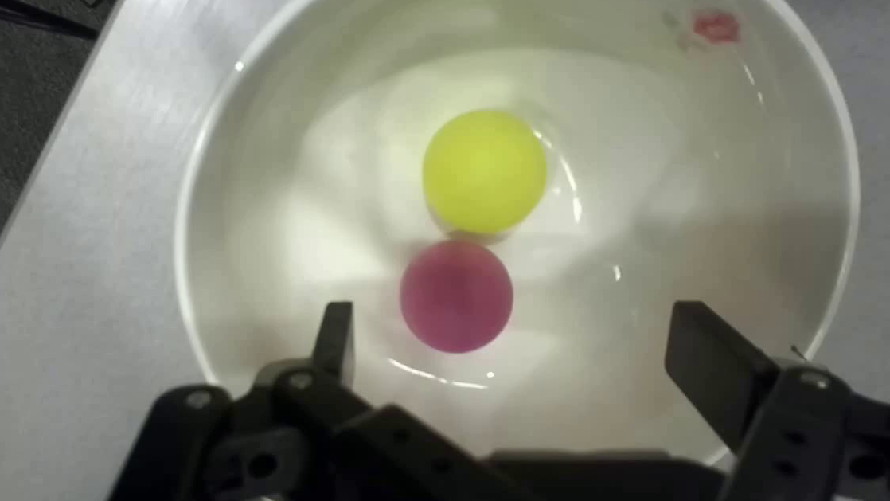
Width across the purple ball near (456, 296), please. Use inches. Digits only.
1.6
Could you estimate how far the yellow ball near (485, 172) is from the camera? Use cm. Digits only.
17.3
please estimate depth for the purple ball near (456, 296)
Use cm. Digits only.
19.8
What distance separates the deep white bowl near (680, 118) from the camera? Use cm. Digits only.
17.9
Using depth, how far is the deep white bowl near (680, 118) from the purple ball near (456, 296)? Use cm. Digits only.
8.9
